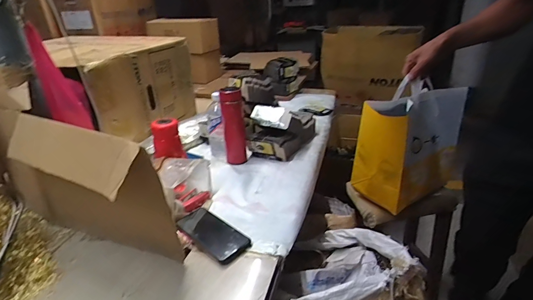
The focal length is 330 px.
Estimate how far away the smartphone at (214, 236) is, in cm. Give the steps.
Opposite edges: (183, 216), (240, 254)
Actual span across the view ≈ 14.0 cm
Span in pixels = sqrt((240 - 183)^2 + (254 - 216)^2) = 69 px
Distance from the camera = focal length * actual span / span in pixels = 330 * 14.0 / 69 = 67.0 cm
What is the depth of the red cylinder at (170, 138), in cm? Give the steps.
Opposite edges: (168, 118), (168, 157)
Actual span across the view ≈ 10.0 cm
Span in pixels = 157 - 118 = 39 px
Distance from the camera = focal length * actual span / span in pixels = 330 * 10.0 / 39 = 84.6 cm
